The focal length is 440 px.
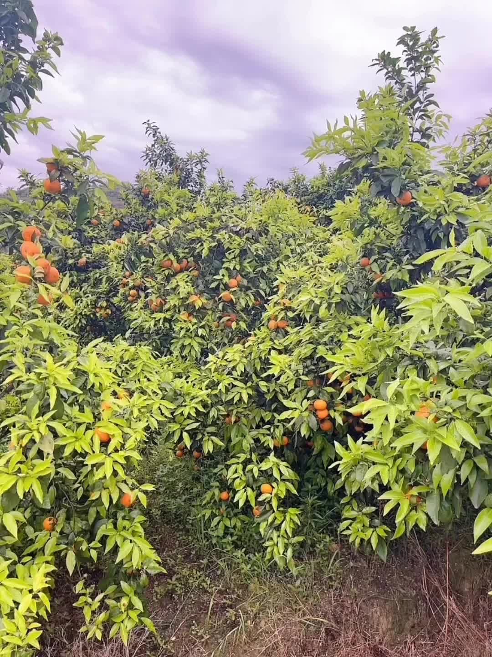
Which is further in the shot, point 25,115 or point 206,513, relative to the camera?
point 206,513

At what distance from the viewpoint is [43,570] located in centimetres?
155

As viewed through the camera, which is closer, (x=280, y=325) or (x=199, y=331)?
(x=280, y=325)

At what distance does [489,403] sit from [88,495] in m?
1.69

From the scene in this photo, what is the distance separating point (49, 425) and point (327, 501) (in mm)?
1855

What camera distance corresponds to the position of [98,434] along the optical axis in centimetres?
174

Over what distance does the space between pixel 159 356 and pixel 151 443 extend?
2.46 feet

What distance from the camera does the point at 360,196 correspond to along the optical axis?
334 centimetres

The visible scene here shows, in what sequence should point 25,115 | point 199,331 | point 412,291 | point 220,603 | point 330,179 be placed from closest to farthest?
point 412,291
point 25,115
point 220,603
point 199,331
point 330,179

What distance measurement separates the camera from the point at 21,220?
6.23ft

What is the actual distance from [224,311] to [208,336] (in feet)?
0.76

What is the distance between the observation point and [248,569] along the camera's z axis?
2463 millimetres

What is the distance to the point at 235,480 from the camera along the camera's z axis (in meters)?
2.46

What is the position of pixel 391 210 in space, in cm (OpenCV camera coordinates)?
(82, -66, 247)

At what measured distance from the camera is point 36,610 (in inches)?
61.4

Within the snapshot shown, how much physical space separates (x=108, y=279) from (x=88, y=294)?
0.30 meters

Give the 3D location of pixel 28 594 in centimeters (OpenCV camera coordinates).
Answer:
(-72, 88, 146)

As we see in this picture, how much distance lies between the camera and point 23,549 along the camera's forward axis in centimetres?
188

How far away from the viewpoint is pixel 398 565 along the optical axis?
96.3 inches

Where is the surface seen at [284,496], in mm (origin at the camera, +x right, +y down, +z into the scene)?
(208, 903, 2359)

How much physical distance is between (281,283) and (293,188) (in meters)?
4.46

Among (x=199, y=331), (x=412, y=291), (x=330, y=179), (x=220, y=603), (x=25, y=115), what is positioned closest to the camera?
(x=412, y=291)

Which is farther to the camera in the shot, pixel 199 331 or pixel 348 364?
pixel 199 331
